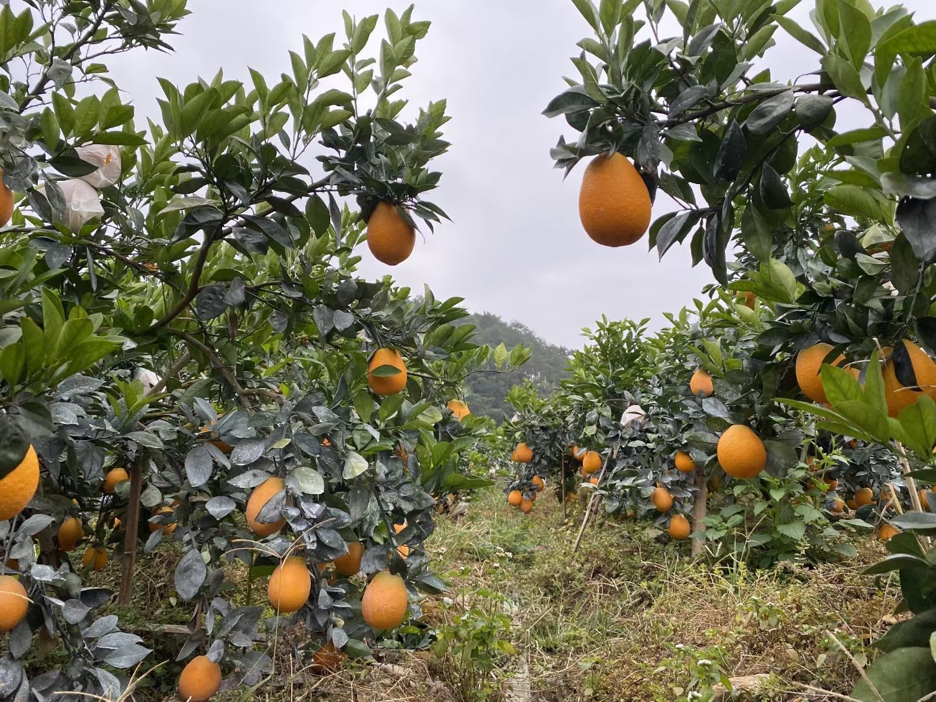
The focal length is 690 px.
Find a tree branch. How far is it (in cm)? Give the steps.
Position in the image: (216, 364)
Endpoints: (171, 327), (253, 408)
Apparent size = √((253 − 171)² + (408 − 327)²) = 115 px
Actual size ≈ 17.5 cm
Distance = focal length × actual size / apparent size = 690 × 17.5 / 115 = 105.0 cm
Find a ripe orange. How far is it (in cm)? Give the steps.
Position in the image: (614, 201)
Endpoints: (606, 155), (621, 246)
Apparent size = √((621 − 606)² + (246 − 155)²) = 92 px
Actual size ≈ 9.2 cm
Distance = focal length × actual size / apparent size = 690 × 9.2 / 92 = 69.0 cm
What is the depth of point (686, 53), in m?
0.68
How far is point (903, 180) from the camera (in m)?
0.55
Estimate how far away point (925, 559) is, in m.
0.61
